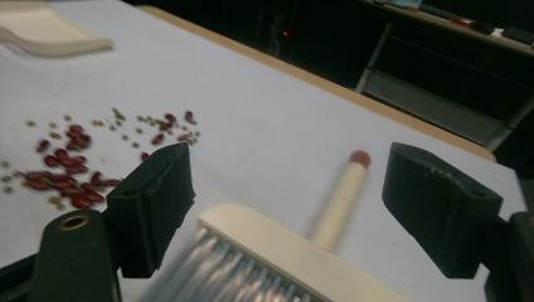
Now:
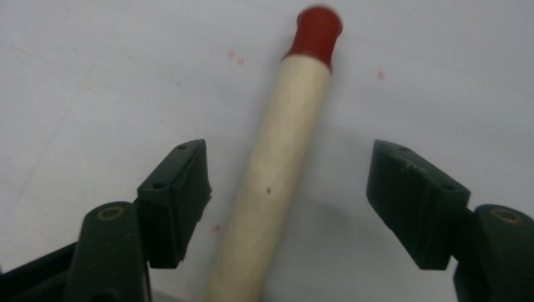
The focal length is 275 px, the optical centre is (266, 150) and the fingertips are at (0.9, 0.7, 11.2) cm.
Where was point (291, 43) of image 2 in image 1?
[349, 159]
